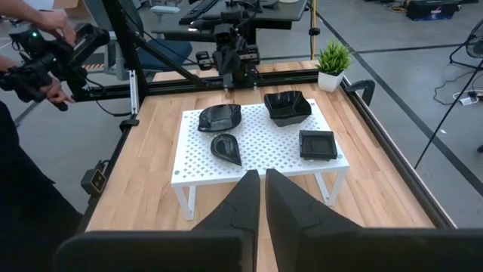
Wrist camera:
need width of the plates at <226, 147>
58 millimetres
Give me the depth of the plates at <226, 147>.
454 millimetres
